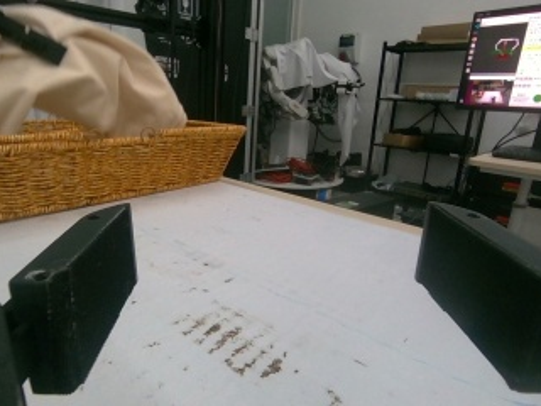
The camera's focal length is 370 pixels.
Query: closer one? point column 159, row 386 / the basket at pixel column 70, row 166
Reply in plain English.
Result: Point column 159, row 386 and the basket at pixel column 70, row 166 differ in depth, and the closer of them is point column 159, row 386.
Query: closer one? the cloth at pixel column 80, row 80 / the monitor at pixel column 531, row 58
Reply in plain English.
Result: The cloth at pixel column 80, row 80 and the monitor at pixel column 531, row 58 differ in depth, and the closer of them is the cloth.
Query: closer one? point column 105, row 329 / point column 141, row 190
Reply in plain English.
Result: Point column 105, row 329 and point column 141, row 190 differ in depth, and the closer of them is point column 105, row 329.
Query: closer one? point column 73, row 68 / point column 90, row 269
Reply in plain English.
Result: Point column 73, row 68 and point column 90, row 269 differ in depth, and the closer of them is point column 90, row 269.
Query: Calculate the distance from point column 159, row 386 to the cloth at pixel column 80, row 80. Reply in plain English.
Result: Measured point to point, point column 159, row 386 and the cloth at pixel column 80, row 80 are 333 millimetres apart.
